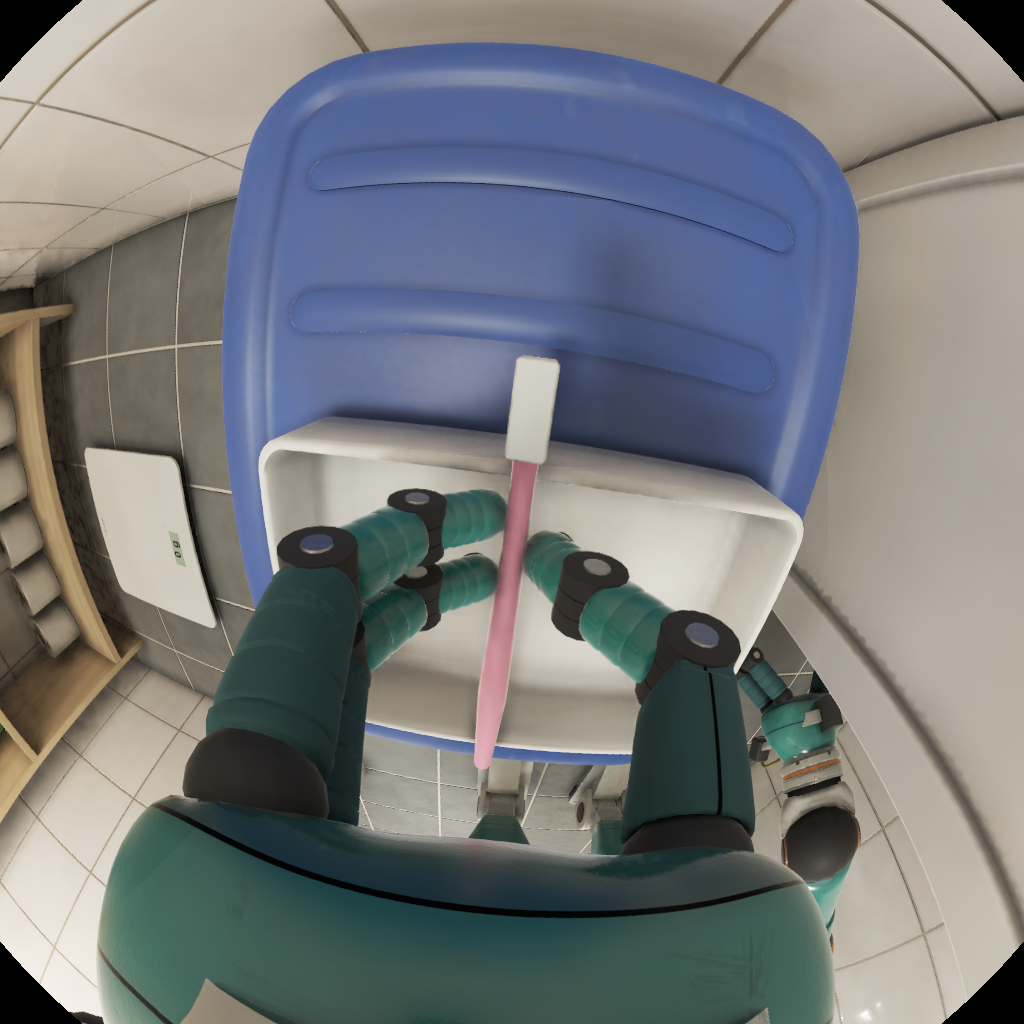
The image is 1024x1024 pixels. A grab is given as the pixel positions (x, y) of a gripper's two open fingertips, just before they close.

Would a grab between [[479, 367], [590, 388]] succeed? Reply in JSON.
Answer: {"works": true}

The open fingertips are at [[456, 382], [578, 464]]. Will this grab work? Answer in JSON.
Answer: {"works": true}

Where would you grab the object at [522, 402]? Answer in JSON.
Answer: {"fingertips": [[477, 391], [585, 407]]}

